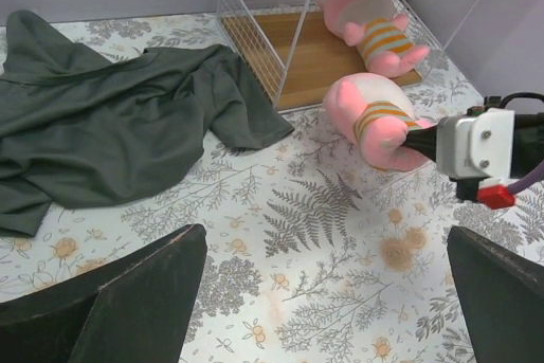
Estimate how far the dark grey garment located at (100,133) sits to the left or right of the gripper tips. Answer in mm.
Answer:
Relative to the jaws, the side-to-side position of the dark grey garment is 248 millimeters left.
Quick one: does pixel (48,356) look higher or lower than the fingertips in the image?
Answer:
Pixel (48,356) is lower in the image.
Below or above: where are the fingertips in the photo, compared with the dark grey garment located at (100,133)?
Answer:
The fingertips appear below the dark grey garment located at (100,133) in the photo.
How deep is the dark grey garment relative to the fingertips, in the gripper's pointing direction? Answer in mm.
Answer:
To be level with the dark grey garment, the gripper must still advance 243 millimeters.
